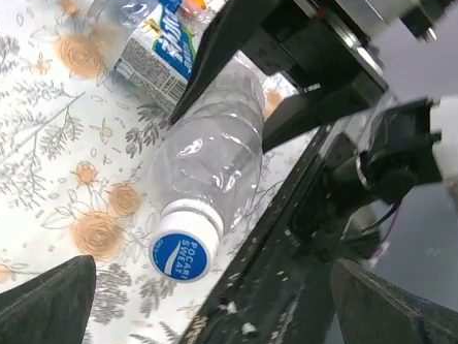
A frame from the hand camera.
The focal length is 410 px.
> To get the labelled bottles at (154, 55) sharp after focusing on the cap at (185, 254), would the focus have to move farther out?
yes
> Does the labelled bottles at (154, 55) come before or after the image centre in a left-to-right scan?
before
> Suppose a person claims the cap at (185, 254) is farther from the lens than the labelled bottles at (154, 55). Is that person wrong or right?
wrong
